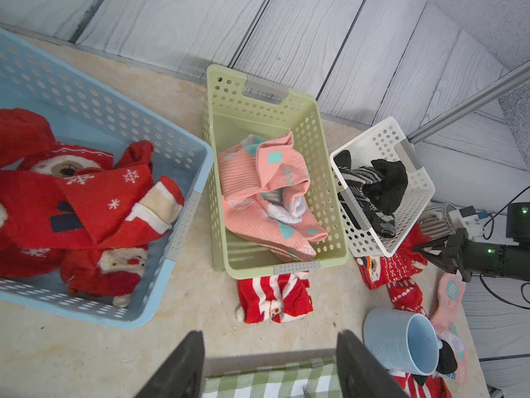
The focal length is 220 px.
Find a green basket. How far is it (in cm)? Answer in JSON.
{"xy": [238, 115], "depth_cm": 41.2}
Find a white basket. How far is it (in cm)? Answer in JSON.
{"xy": [383, 143], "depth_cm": 56.9}
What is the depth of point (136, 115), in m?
0.272
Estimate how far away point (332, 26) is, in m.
0.387
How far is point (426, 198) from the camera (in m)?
0.528
